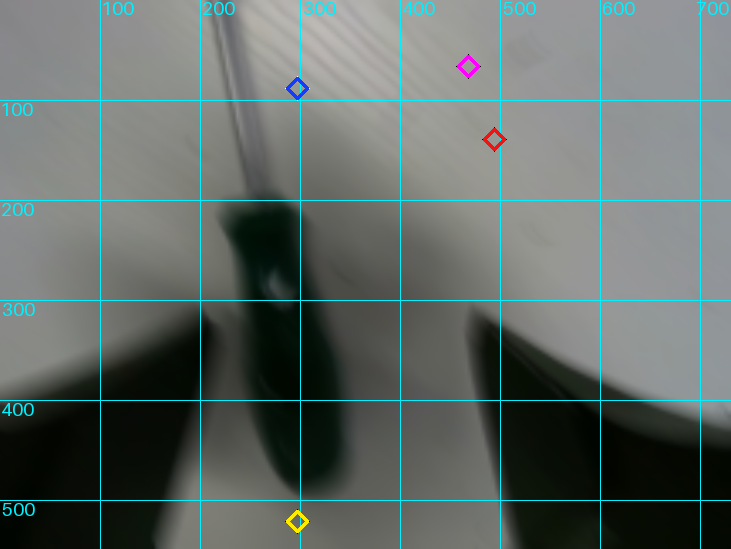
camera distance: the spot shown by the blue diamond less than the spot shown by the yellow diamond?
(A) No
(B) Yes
(B)

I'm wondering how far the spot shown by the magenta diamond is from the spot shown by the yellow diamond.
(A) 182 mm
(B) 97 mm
(A)

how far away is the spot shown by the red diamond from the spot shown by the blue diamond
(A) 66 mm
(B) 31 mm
(A)

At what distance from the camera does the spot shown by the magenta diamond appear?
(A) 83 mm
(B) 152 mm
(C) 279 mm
(B)

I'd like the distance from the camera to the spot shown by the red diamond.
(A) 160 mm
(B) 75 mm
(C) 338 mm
(A)

